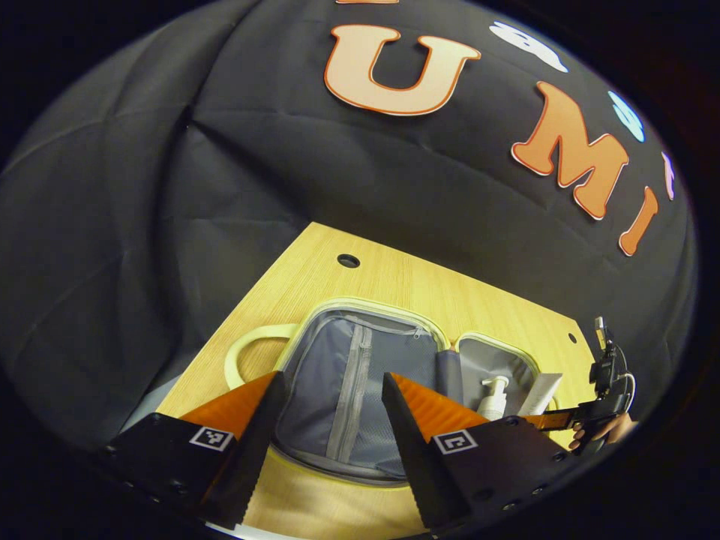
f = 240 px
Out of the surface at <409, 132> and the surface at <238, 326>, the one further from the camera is the surface at <409, 132>.
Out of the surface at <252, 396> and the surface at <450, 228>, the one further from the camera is the surface at <450, 228>.
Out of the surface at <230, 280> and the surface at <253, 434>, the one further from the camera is the surface at <230, 280>.
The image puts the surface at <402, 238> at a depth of 0.66 meters.
